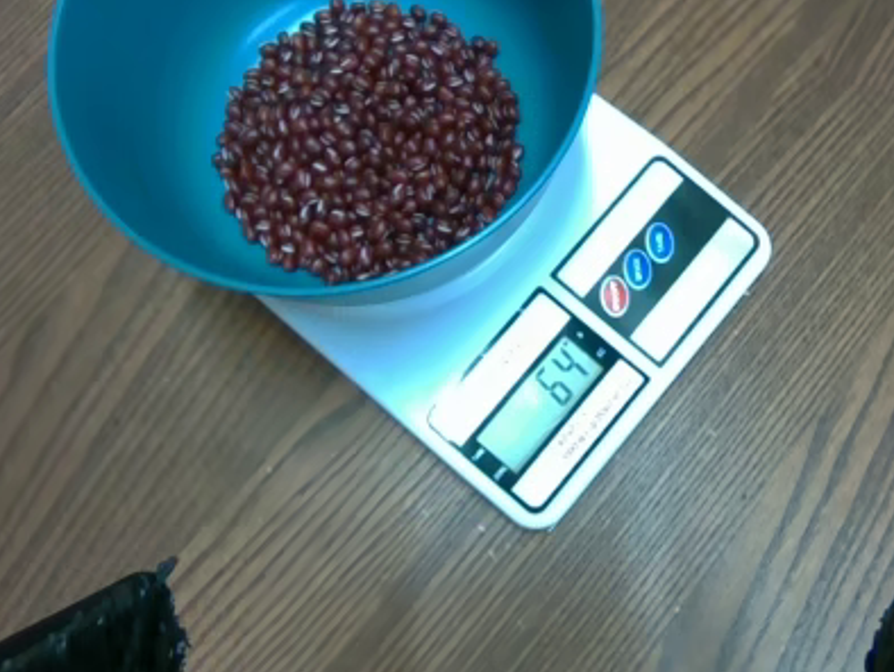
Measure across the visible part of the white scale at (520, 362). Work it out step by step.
Real span ≈ 15.1 cm
Edge pixels: (401, 422), (648, 134)
Span in the image = sqrt((648 - 401)^2 + (422 - 134)^2) = 379 px
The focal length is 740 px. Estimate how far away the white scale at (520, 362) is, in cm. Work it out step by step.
Depth = focal length * real span / span in the image = 740 * 15.1 / 379 = 29.5 cm
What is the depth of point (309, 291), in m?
0.200
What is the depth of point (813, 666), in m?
0.273
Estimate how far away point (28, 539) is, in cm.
28.8
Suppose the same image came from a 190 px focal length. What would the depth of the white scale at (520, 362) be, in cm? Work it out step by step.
Depth = focal length * real span / span in the image = 190 * 15.1 / 379 = 7.6 cm
